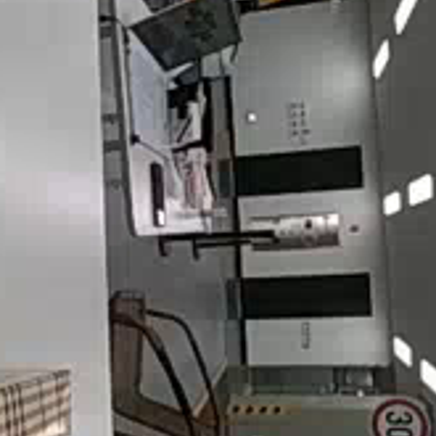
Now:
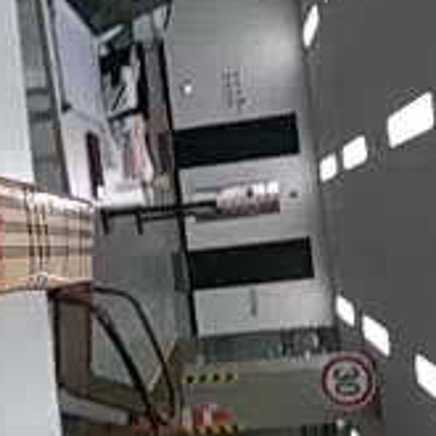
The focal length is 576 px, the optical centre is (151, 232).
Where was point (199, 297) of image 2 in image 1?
[251, 326]
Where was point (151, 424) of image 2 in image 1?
out of view
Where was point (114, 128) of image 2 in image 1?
[178, 158]
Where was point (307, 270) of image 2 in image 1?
[365, 307]
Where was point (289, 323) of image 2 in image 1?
[342, 360]
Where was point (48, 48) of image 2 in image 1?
[122, 83]
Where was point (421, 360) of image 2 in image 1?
out of view
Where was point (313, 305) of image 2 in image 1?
[368, 343]
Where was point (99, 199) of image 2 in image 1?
[158, 224]
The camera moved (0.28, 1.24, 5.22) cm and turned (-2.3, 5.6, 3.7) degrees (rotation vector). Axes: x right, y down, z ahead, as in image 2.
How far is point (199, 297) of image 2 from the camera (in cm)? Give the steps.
Match in image 1: (251, 326)
Lens distortion: small
Corrected for the turn = (251, 326) rotated by (2.3, -5.6, -3.7) degrees = (198, 297)
Shift in x = 198 - 199 = -1 px, too small to triangulate
Depth ≈ 1107.1 cm
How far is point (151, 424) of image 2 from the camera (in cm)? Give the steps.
Match in image 1: out of view, so can't triangulate
Depth ≈ 164.4 cm
